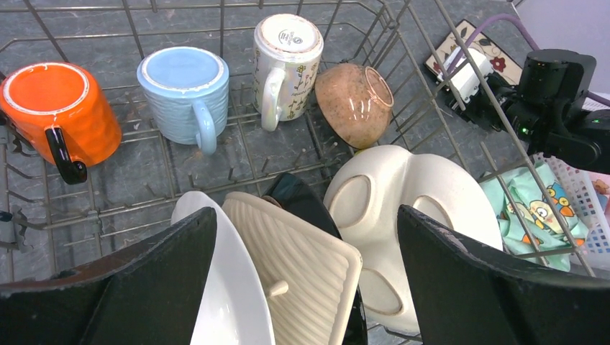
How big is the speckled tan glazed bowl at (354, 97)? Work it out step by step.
True size ≈ 11.5 cm
Opposite edges: (333, 67), (380, 137)
Size in the image = √((380 - 333)² + (137 - 67)²) = 84 px
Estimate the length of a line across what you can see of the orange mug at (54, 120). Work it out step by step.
True size ≈ 9.0 cm
Opposite edges: (30, 143), (96, 82)
Size in the image = √((96 - 30)² + (143 - 82)²) = 90 px
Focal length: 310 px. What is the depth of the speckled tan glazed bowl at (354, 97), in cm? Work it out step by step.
Distance = focal length × true size / size in the image = 310 × 11.5 / 84 = 42.4 cm
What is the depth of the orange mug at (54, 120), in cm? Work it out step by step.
Distance = focal length × true size / size in the image = 310 × 9.0 / 90 = 31.0 cm
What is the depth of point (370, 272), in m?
0.343
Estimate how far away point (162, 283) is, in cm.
9.3
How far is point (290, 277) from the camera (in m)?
0.230
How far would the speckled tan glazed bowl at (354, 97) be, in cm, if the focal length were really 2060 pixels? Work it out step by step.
Distance = focal length × true size / size in the image = 2060 × 11.5 / 84 = 282.0 cm
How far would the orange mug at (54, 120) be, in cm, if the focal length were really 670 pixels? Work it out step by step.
Distance = focal length × true size / size in the image = 670 × 9.0 / 90 = 67.0 cm
